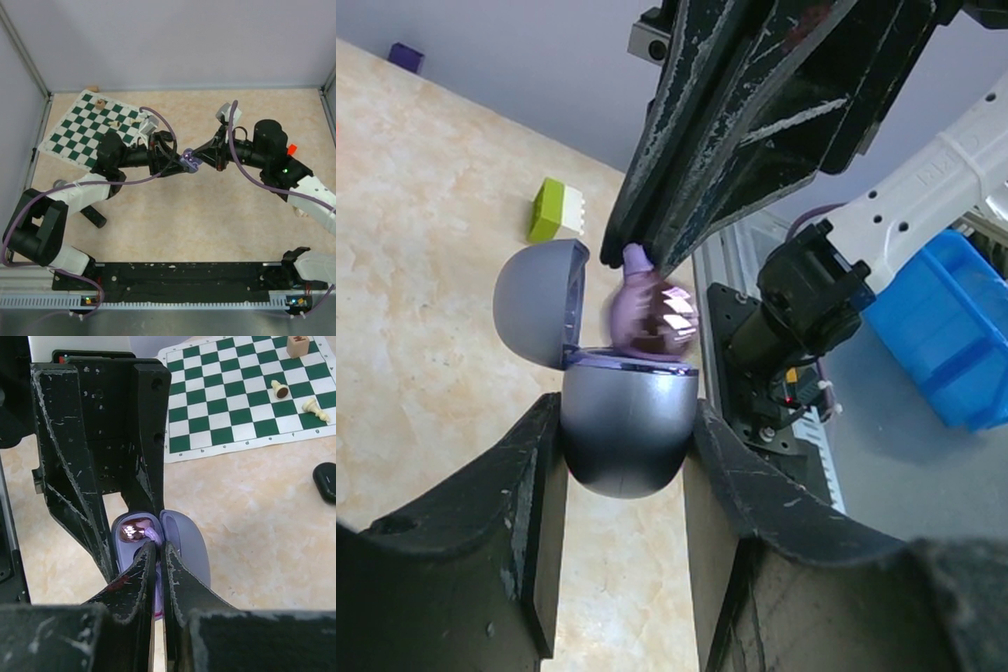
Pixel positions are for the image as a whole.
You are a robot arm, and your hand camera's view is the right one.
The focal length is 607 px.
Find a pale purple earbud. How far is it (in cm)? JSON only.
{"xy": [652, 314], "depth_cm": 11.6}
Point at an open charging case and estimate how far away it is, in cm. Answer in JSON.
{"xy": [630, 420], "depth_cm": 11.0}
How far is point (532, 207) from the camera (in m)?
0.585
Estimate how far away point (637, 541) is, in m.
0.405
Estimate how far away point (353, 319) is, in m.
0.407
